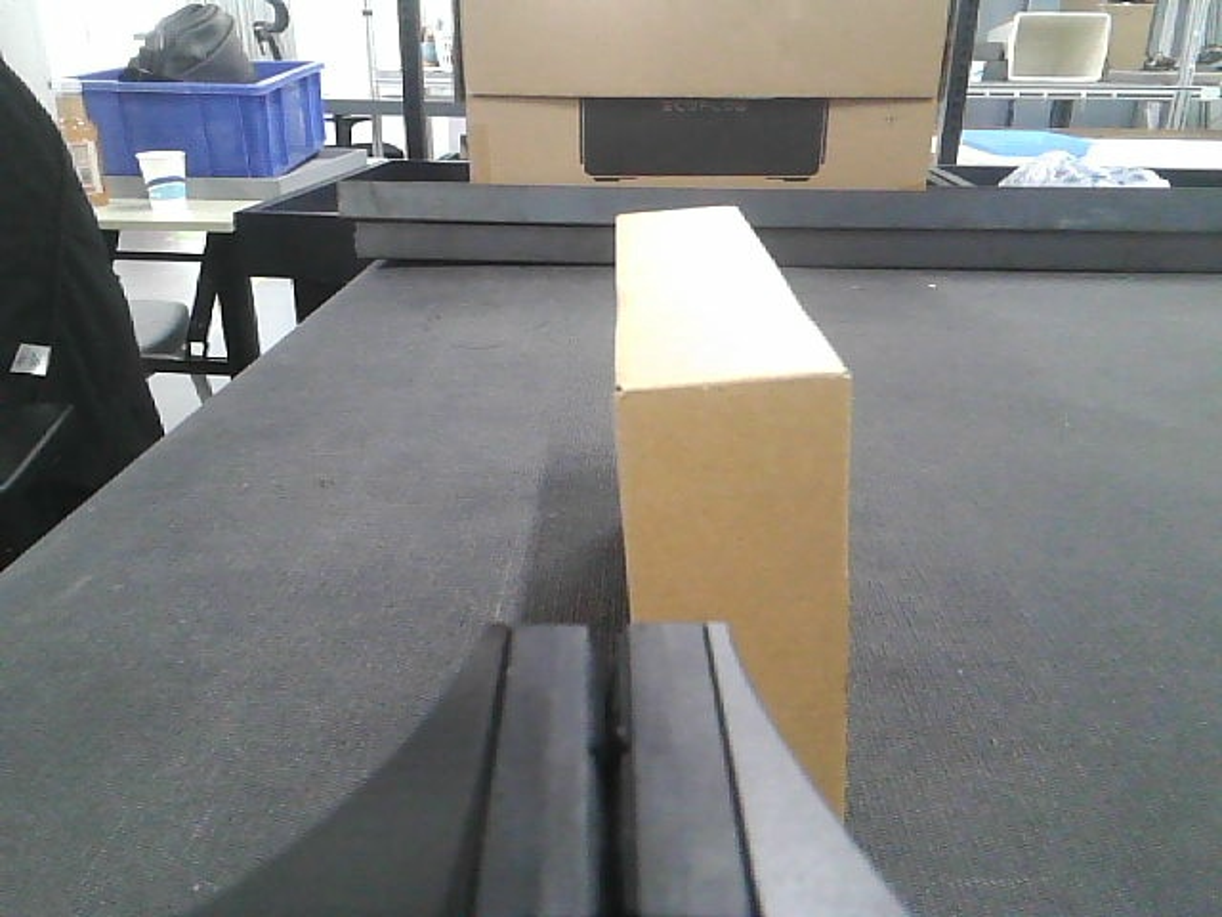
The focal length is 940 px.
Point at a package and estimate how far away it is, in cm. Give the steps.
Location: (732, 386)
Edges: (623, 510), (846, 510)
Apparent size = 846 - 623 = 223 px
True size ≈ 5.4 cm
Distance = focal length × true size / apparent size = 940 × 5.4 / 223 = 22.8 cm
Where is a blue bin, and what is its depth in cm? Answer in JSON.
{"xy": [235, 128], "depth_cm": 156.0}
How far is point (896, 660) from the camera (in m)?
0.372
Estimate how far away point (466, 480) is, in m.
0.517
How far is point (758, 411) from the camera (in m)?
0.218
